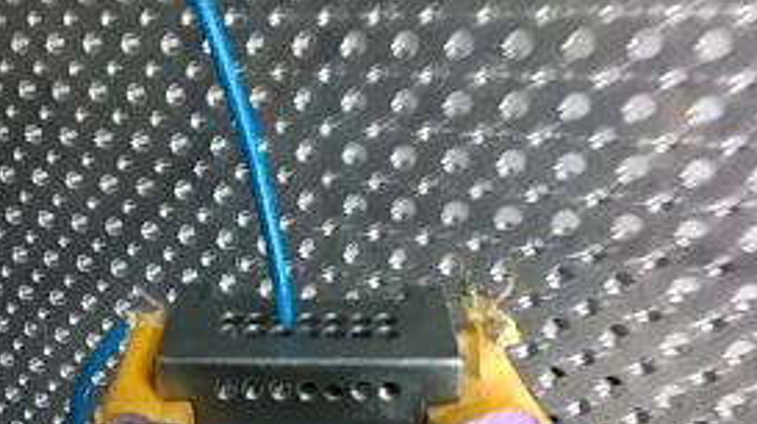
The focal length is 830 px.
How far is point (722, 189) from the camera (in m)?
0.286
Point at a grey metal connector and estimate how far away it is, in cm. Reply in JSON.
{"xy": [303, 369], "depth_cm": 12.0}
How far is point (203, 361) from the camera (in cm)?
12.0
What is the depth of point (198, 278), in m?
0.392
